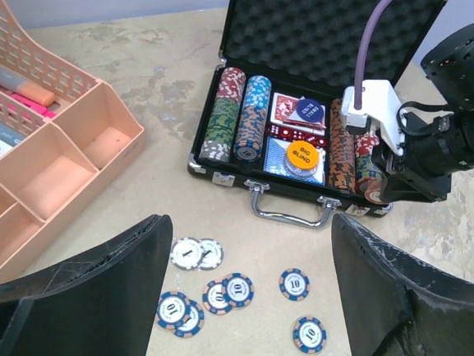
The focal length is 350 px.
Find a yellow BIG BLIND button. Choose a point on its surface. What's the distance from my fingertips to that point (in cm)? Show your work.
Where the fingertips would meet: at (250, 222), depth ~ 14.8 cm
Yellow BIG BLIND button: at (303, 154), depth ~ 51.5 cm
Forward = object depth - fingertip depth = 51.5 - 14.8 = 36.7 cm
Right of the fingertips ~ 5.8 cm
Down from the fingertips ~ -3.5 cm
Total distance = sqrt(forward**2 + right**2 + down**2) = sqrt(36.7**2 + 5.8**2 + (-3.5)**2) = 37.3 cm
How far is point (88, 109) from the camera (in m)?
0.436
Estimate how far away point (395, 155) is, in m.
0.361
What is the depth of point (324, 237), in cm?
49.4
